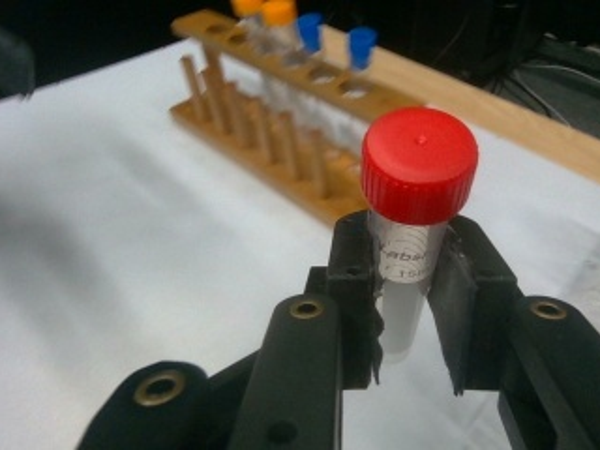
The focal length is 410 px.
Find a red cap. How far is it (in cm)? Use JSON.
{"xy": [420, 145], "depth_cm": 6.3}
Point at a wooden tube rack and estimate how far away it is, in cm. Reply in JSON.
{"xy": [287, 154], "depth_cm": 29.3}
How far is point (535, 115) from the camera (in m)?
0.441
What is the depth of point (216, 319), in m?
0.249
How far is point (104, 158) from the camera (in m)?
0.353
